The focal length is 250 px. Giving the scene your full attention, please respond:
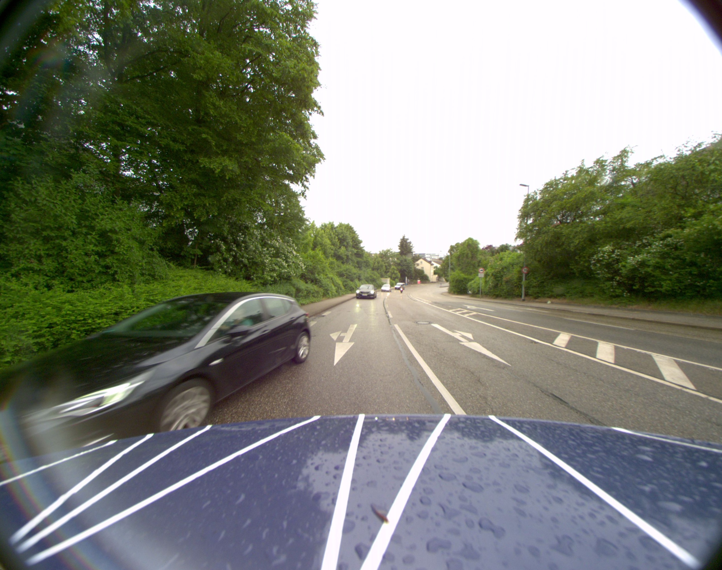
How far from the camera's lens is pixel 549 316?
13674 millimetres

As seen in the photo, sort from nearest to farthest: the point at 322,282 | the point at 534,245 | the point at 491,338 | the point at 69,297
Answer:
the point at 69,297 < the point at 491,338 < the point at 534,245 < the point at 322,282

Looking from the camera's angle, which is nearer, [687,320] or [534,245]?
[687,320]

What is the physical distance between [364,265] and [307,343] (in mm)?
60723

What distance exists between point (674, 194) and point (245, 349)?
2079 centimetres

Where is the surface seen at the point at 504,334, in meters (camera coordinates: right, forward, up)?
(4.58, 8.16, -1.52)

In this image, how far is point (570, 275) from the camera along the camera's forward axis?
64.6 feet

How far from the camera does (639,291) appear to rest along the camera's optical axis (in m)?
14.6

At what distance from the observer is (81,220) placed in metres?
6.14

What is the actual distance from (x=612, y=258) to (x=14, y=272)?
2280 cm

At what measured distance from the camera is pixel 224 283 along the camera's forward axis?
1036 cm

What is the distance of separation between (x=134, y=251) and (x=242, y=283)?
5426mm

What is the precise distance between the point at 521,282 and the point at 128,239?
2642cm

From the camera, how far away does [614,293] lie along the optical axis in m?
14.7

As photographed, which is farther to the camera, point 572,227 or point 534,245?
point 534,245

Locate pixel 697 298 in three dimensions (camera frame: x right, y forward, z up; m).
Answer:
(15.50, 11.75, -0.51)

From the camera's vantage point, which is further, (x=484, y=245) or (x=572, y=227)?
(x=484, y=245)

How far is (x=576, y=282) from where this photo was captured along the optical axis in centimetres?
1816

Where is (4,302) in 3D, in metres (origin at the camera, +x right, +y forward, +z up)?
(-6.22, 4.41, -0.25)

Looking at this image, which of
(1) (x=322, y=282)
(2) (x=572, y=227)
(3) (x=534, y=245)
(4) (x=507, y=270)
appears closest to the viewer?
(2) (x=572, y=227)

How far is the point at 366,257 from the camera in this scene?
6698 cm

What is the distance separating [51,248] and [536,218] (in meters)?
24.2

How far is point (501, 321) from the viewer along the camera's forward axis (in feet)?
37.5
